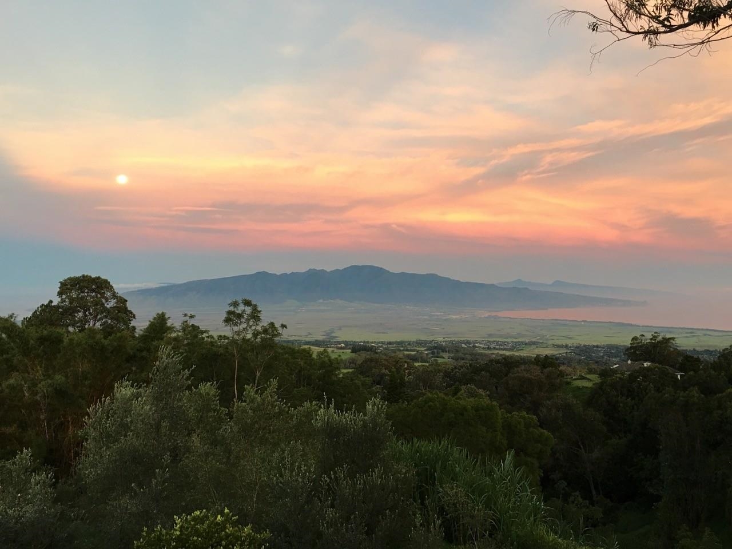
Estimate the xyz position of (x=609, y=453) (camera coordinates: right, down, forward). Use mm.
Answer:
(25762, 18876, 49844)

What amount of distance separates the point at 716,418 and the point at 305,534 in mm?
41119

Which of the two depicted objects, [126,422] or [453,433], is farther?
[453,433]

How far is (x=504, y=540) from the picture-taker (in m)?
11.7

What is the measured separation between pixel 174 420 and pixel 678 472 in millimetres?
41522

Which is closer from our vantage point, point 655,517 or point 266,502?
point 266,502

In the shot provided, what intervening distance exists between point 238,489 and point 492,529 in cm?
694

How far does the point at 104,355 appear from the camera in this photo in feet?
92.3

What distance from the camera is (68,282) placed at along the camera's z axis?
42.8 meters

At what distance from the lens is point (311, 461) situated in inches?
474

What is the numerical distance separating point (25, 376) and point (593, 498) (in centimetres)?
5078

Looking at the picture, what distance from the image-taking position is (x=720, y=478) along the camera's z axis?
36.5m

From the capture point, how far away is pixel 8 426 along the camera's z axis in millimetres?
25438

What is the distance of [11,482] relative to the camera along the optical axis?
1508 centimetres

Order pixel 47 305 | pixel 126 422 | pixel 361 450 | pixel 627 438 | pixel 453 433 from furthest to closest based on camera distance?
pixel 627 438 > pixel 47 305 > pixel 453 433 > pixel 126 422 > pixel 361 450

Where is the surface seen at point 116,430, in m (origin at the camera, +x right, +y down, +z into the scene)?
(-7.43, 4.64, 14.05)

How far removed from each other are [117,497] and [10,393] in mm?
16903

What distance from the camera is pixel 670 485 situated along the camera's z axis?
38844 mm

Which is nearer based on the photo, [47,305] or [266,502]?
[266,502]

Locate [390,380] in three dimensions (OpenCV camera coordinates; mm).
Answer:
(3624, 15455, 68750)

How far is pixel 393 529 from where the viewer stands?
10.6 m

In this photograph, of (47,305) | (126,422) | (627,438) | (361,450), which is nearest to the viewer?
(361,450)

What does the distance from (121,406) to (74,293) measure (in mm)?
33038
